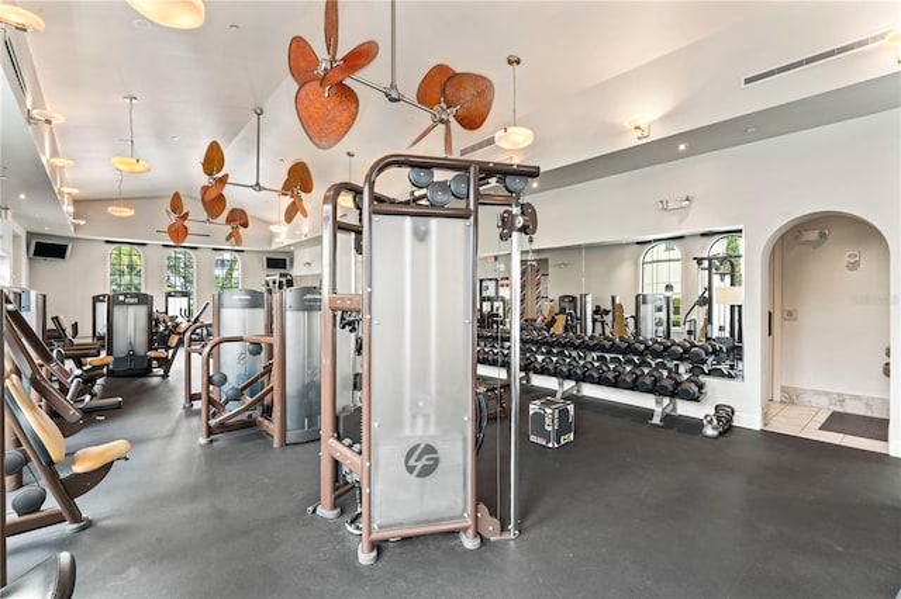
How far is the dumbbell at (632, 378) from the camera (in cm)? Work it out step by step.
Edge pixels: (619, 375), (642, 375)
Actual size: about 28.6 cm
Size in pixels = 642 - 619 = 23 px
Focal length: about 420 px
Depth = focal length * actual size / size in pixels = 420 * 28.6 / 23 = 522.3 cm
